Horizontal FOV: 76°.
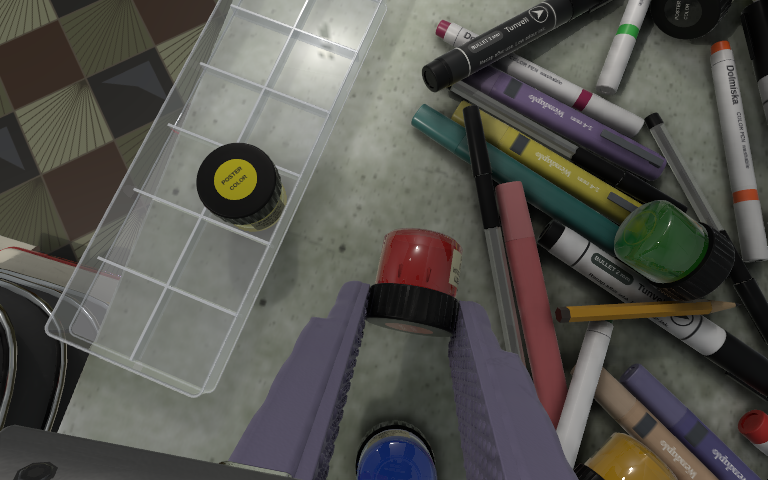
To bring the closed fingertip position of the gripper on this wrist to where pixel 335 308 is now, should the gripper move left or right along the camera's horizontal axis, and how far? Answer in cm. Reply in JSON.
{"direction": "left", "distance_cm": 2.8}

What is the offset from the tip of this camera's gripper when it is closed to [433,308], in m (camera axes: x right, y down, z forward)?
(0.008, -0.007, -0.024)

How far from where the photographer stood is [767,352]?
0.25 metres

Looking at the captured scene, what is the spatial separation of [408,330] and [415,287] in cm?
2.8

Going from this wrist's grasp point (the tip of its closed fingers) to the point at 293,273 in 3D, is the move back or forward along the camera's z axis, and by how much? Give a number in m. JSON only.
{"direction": "forward", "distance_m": 0.050}

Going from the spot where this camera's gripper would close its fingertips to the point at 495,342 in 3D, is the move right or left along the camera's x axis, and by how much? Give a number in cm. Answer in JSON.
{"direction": "right", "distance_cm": 2.7}

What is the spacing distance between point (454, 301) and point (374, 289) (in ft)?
0.10

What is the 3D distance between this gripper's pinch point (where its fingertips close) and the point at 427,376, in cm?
5.5

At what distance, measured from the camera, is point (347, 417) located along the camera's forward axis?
0.24m

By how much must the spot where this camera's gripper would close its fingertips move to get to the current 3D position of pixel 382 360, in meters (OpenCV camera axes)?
(-0.011, 0.028, 0.041)

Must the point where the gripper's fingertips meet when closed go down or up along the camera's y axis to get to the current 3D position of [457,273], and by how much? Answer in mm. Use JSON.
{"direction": "up", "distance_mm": 19}

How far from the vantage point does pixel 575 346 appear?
0.25m

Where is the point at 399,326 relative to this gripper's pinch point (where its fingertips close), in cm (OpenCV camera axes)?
(-0.5, 0.2, -1.0)

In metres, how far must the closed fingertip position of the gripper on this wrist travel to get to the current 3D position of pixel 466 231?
0.07

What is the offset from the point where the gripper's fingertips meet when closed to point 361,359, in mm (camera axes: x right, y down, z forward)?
(-22, 27, 41)

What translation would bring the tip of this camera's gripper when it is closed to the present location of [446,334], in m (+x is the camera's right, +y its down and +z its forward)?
(0.014, 0.005, -0.011)

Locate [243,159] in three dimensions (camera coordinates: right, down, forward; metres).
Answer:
(-0.065, -0.037, 0.226)

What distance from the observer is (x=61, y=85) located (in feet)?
3.62

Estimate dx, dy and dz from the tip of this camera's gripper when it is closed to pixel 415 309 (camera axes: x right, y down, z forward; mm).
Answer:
(1, -7, -26)

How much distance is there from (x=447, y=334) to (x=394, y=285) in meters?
0.03
